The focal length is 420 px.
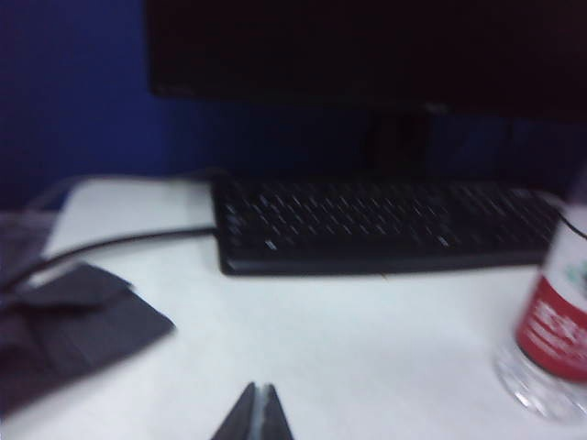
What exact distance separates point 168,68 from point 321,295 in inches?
9.73

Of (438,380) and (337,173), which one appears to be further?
(337,173)

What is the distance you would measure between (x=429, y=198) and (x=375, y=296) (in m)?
0.175

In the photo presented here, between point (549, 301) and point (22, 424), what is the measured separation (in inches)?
12.19

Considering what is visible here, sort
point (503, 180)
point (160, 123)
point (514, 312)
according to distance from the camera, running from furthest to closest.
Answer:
point (503, 180) → point (160, 123) → point (514, 312)

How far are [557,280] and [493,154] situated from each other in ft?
1.668

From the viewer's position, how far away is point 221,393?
26.4cm

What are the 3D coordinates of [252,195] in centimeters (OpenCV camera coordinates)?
(-5.3, -2.8, 44.9)

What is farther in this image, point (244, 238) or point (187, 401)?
point (244, 238)

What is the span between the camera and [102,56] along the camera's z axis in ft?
1.575

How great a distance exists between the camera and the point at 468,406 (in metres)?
0.278

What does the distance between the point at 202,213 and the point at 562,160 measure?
64.3 centimetres

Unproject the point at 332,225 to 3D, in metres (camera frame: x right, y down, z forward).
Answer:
(0.032, 0.005, 0.423)

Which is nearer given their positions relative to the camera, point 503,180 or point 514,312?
point 514,312

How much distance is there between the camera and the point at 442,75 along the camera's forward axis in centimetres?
45.6

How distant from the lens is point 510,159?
716 mm

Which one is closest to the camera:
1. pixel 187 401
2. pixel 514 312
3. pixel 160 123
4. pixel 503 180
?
pixel 187 401

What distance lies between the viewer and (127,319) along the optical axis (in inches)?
11.89

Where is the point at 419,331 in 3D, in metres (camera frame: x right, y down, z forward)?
(0.096, 0.090, 0.339)

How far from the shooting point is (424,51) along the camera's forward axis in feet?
1.430

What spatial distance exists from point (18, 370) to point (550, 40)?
57.3 centimetres

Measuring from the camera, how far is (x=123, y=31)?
471mm

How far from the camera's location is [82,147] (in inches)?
20.70
